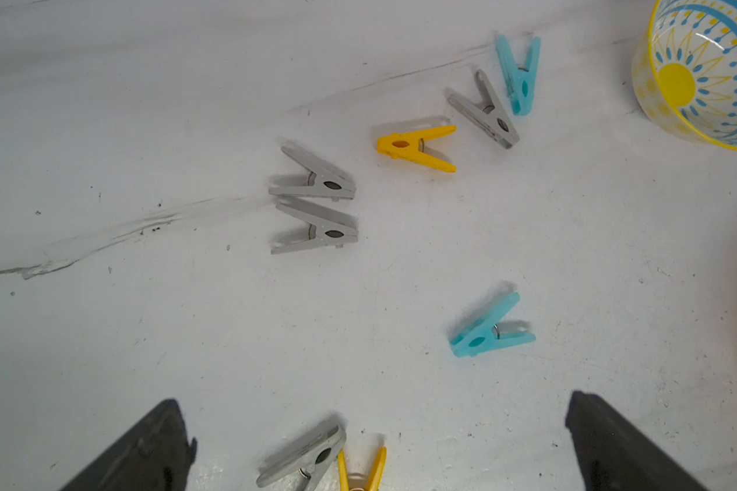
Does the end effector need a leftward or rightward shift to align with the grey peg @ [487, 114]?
right
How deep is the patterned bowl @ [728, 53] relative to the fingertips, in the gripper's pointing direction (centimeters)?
24.0
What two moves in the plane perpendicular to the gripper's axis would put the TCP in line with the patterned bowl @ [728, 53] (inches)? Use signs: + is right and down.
[+10.6, -1.6]
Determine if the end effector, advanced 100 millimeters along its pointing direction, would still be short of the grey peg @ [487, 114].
Yes
